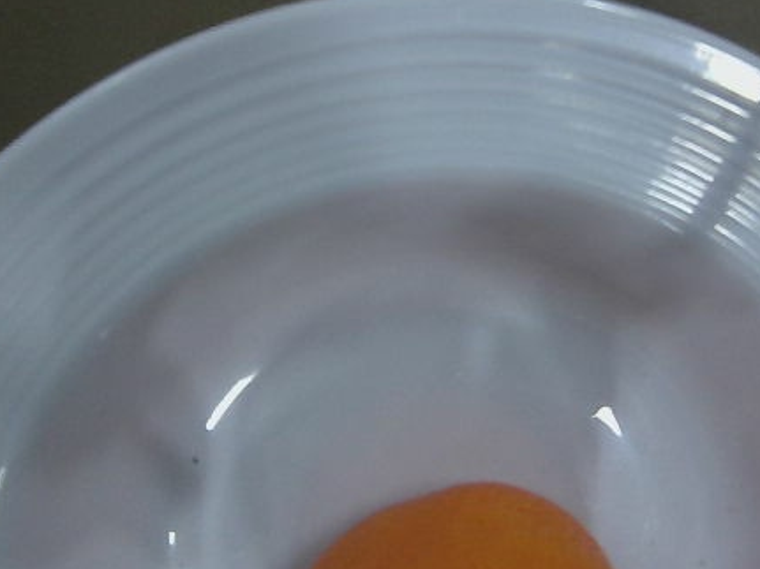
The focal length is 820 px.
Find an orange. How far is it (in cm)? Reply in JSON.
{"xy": [457, 557], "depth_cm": 13.7}
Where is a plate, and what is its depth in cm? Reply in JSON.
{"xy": [369, 136], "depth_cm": 13.1}
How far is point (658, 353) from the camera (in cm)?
15.8
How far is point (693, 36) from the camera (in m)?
0.13
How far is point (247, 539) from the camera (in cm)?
16.2
